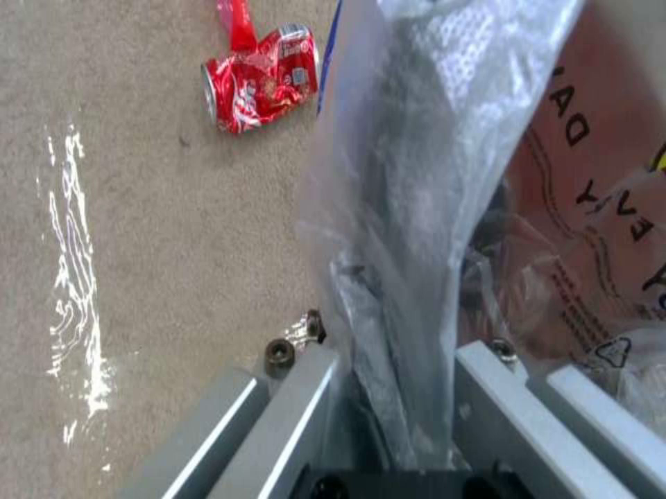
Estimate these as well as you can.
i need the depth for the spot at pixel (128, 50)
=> 35.6 centimeters
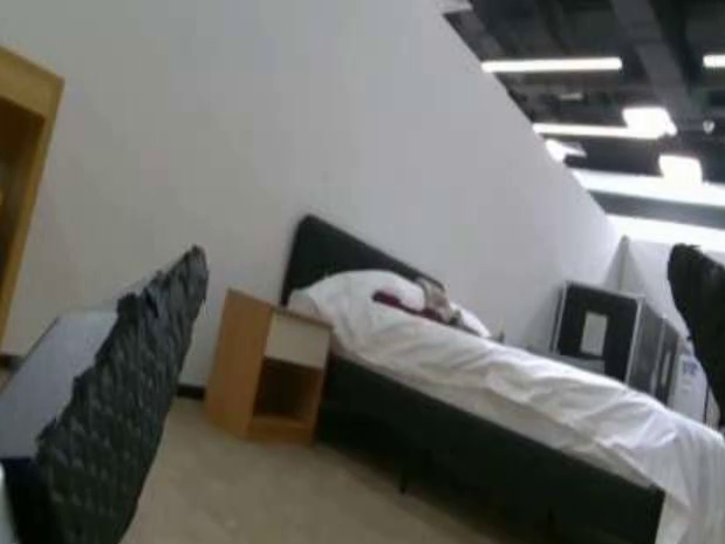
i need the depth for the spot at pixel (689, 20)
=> 577.2 centimeters
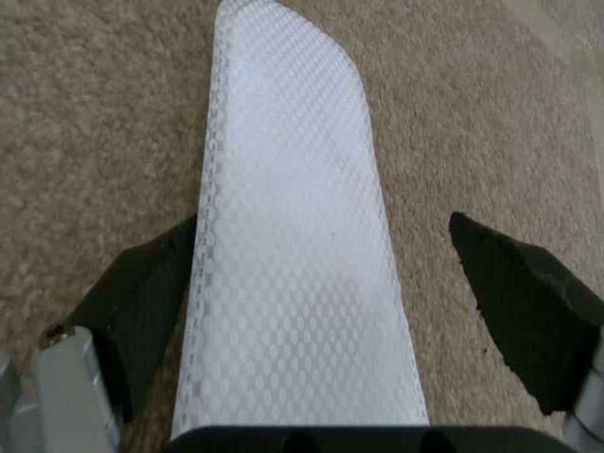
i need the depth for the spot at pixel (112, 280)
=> 8.2 centimeters
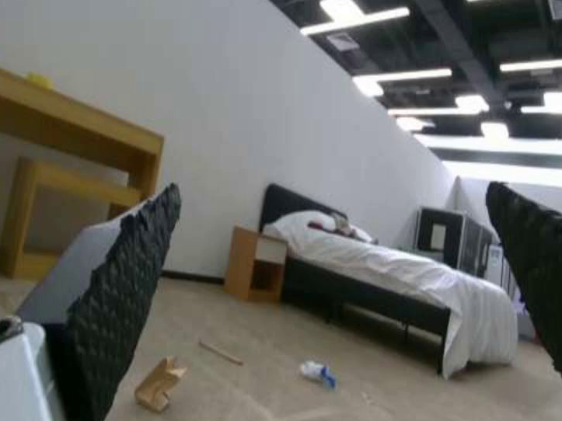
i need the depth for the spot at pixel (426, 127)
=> 858.3 centimeters
